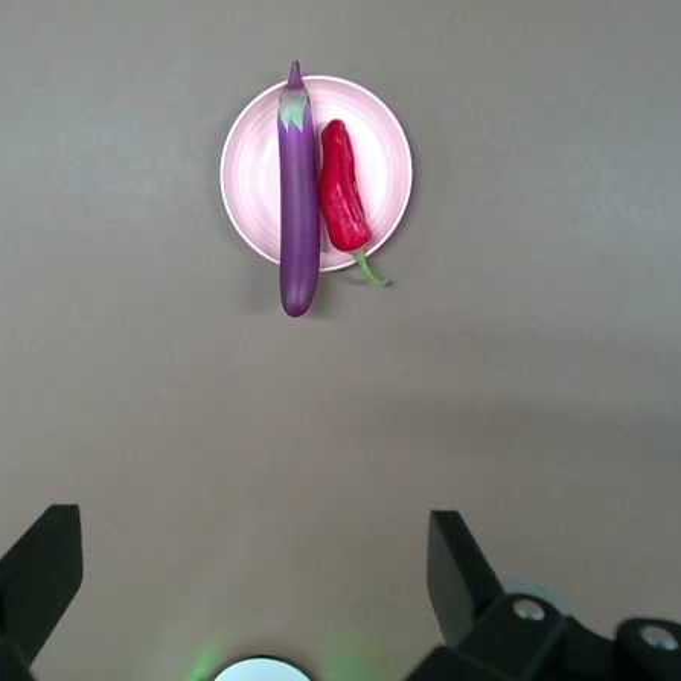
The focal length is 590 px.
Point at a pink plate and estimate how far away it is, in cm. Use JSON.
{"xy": [249, 162], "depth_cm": 62.7}
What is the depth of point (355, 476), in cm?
68.0
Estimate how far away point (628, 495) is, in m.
0.668
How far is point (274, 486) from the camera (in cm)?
68.7
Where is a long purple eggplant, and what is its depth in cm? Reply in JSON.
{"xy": [296, 128], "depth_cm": 57.5}
